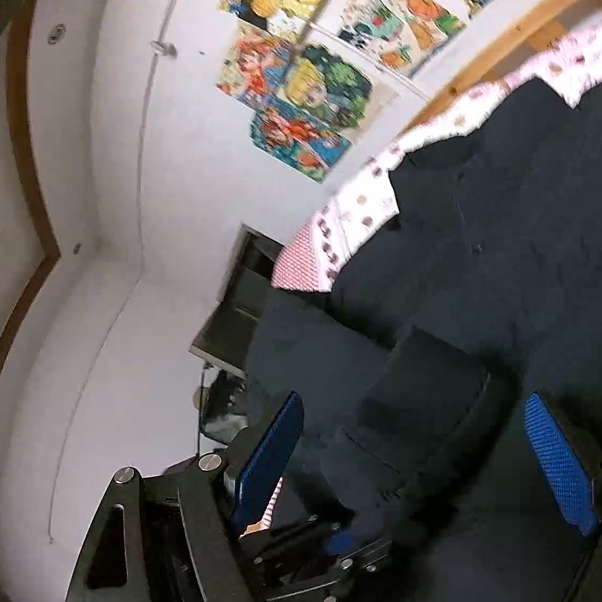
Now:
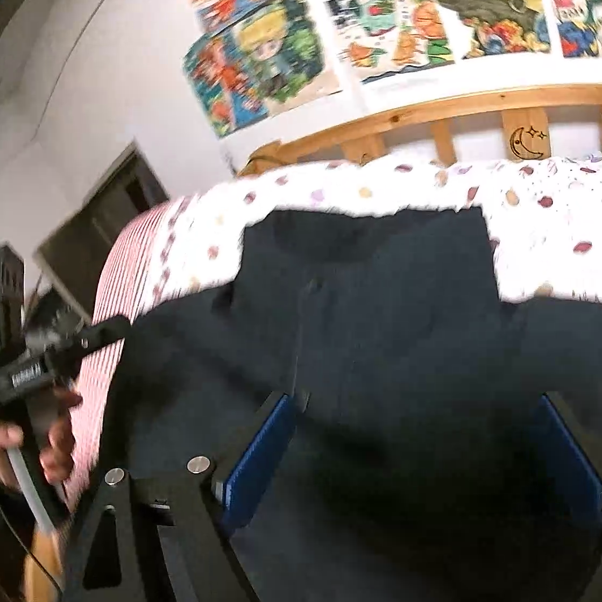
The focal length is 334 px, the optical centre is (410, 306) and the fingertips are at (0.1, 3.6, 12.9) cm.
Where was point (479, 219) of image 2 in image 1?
[540, 82]
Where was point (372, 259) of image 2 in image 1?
[484, 141]
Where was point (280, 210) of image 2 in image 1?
[410, 152]
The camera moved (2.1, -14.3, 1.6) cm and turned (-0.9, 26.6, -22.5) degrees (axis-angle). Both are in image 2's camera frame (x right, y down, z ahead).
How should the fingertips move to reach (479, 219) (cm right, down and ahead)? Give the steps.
Match in image 1: (540, 82)
Lens distortion: too large to triangulate
Depth by eye ≈ 26.1 cm
Right of the camera ≈ 5.6 cm
Down from the camera ≈ -7.1 cm
Offset = (right, down, depth) − fingertips = (5.6, -7.1, 26.1) − (0.1, 3.6, 12.9) = (5.5, -10.7, 13.2) cm
Would the fingertips close on that exact spot? no
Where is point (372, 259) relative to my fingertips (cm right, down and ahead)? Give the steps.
Match in image 1: (484, 141)
Lens distortion: too large to triangulate
Depth by eye ≈ 28.1 cm
Right of the camera ≈ -3.3 cm
Down from the camera ≈ -4.1 cm
Offset = (right, down, depth) − fingertips = (-3.3, -4.1, 28.1) − (0.1, 3.6, 12.9) = (-3.4, -7.7, 15.2) cm
Would the fingertips close on that exact spot? no
